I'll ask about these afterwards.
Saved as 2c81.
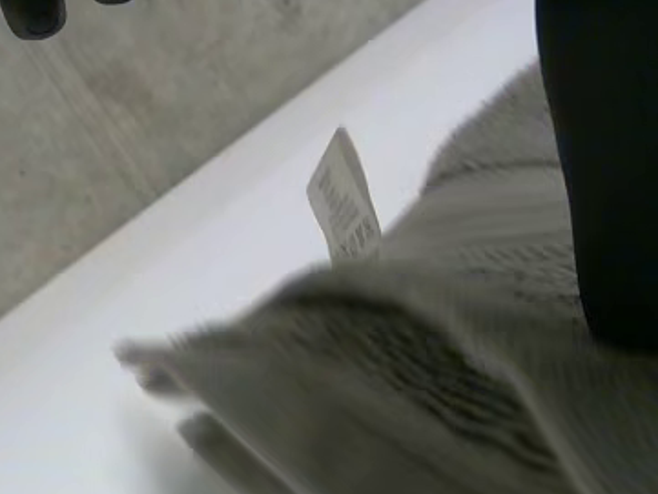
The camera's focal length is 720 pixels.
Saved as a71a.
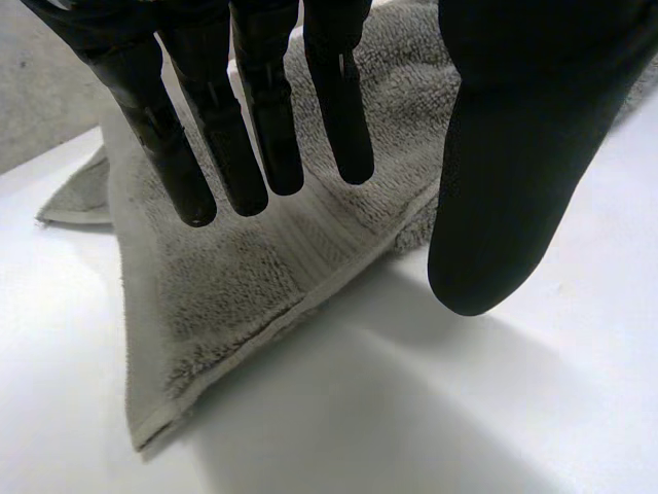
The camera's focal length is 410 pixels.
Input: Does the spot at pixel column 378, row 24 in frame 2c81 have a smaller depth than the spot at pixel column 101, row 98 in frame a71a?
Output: No
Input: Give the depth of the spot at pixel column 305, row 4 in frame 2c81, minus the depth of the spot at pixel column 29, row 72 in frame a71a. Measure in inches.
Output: 6.9 in
